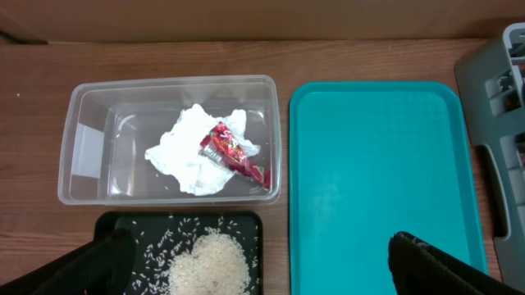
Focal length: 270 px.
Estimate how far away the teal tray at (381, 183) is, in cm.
44.9
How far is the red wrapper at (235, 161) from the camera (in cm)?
44.9
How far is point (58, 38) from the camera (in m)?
0.543
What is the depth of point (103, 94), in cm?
43.0
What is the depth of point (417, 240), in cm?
8.3
